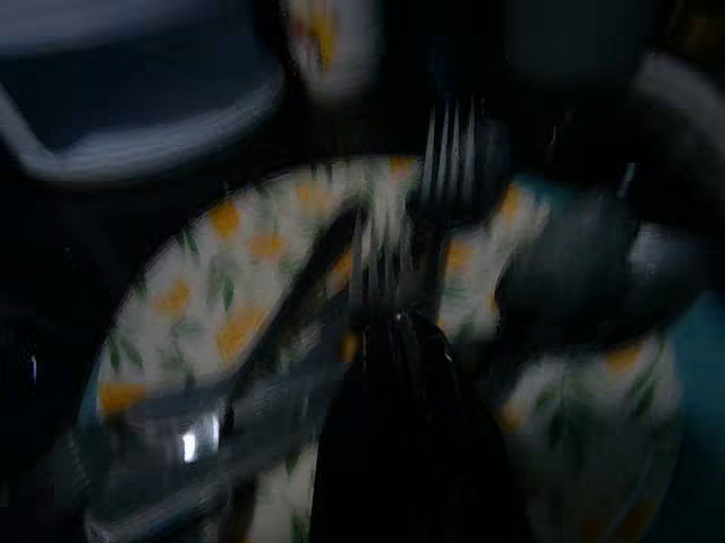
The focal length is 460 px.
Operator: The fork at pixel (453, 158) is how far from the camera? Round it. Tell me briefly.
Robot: Around 20 cm.
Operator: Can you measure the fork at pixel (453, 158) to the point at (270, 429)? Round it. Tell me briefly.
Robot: 14 cm or so.
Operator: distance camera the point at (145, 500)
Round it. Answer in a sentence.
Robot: It's about 12 cm away.
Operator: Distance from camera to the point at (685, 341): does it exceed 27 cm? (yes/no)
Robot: no
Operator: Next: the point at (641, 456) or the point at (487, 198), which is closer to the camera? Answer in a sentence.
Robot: Pretty sure it's the point at (641, 456).
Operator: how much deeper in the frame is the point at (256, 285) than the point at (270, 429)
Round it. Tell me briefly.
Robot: 6 cm behind.
